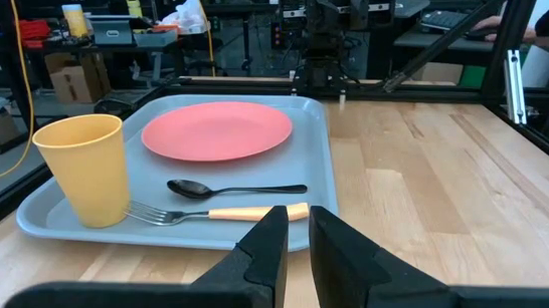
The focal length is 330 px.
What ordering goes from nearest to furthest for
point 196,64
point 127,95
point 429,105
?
point 429,105
point 196,64
point 127,95

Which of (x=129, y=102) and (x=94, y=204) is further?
(x=129, y=102)

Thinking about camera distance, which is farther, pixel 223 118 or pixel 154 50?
pixel 154 50

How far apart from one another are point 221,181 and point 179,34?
6.475ft

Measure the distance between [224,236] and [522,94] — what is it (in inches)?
25.02

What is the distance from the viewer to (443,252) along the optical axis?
0.323 metres

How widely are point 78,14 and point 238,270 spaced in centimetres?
252.3

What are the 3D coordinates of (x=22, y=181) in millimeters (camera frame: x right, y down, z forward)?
(-330, 36, 412)

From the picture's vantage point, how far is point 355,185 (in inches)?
17.03

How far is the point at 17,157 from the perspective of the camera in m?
2.293

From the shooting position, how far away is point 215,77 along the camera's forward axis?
870 mm

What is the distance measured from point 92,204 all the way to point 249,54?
3782 mm

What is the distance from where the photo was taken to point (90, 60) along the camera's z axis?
10.690 ft

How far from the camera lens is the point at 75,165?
11.88 inches

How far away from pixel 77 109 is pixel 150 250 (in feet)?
11.061

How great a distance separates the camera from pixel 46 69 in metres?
3.470

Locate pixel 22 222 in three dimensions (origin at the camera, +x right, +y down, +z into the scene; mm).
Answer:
(-266, 72, 331)

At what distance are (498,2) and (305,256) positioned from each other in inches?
24.73

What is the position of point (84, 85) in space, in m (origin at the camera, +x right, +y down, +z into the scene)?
(-1.887, -0.679, 3.196)

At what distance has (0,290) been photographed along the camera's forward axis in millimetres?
279

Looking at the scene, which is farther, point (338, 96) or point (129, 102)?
point (338, 96)

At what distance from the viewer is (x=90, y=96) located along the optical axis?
3249 mm

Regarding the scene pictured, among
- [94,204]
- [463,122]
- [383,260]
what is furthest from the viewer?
[463,122]
